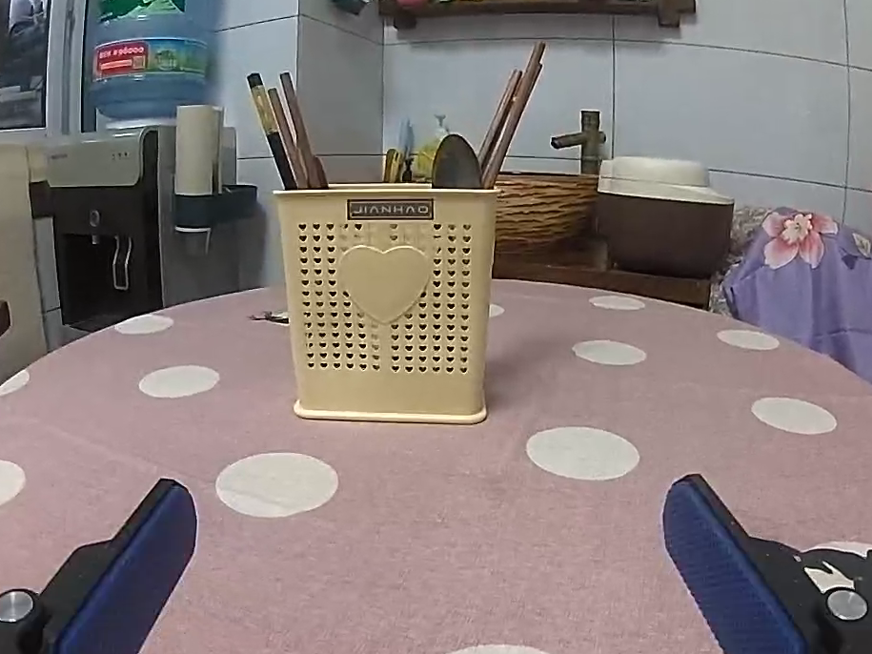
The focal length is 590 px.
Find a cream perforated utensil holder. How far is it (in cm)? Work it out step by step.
Location: (388, 270)
Edges: (379, 419), (385, 185)
Size in the image = √((385 - 379)² + (419 - 185)²) = 234 px
True size ≈ 15.8 cm
Distance = focal length · true size / size in the image = 590 · 15.8 / 234 = 39.8 cm
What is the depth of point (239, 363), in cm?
50.0
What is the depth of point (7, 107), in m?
0.994
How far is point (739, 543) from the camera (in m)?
0.080
